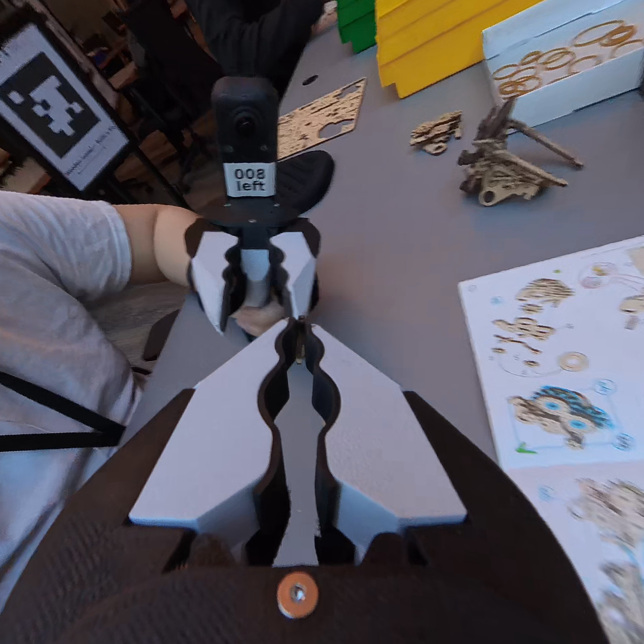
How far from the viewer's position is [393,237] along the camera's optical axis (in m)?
0.369

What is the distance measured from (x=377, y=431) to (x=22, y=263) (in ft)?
1.417

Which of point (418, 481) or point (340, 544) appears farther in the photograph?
point (340, 544)

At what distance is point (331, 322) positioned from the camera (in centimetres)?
33.4

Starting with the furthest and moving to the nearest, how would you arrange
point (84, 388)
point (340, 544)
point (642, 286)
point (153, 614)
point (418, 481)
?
point (84, 388), point (642, 286), point (340, 544), point (418, 481), point (153, 614)

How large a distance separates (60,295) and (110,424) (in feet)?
0.506

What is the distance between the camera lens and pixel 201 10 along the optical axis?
925 millimetres

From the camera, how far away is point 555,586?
0.174ft

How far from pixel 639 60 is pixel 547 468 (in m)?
0.358

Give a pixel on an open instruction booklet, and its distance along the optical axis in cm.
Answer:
(590, 341), 22.7 cm

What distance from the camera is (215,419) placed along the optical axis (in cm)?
8.3

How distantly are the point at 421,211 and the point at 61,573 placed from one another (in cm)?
38.4

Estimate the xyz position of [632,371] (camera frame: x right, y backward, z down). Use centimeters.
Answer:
(17.5, -20.5, 3.0)

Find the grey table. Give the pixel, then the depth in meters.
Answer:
(383, 228), 0.384 meters

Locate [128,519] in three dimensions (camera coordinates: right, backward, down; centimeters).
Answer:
(-3.6, -5.9, 3.7)

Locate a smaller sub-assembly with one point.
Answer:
(437,131)

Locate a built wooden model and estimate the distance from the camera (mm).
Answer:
[504,170], 314 mm

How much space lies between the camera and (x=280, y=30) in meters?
0.935

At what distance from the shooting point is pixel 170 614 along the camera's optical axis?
0.143 ft

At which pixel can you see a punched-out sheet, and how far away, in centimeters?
[320,116], 63.4 centimeters

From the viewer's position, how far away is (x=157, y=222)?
0.461 m

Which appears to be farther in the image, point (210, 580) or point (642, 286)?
point (642, 286)
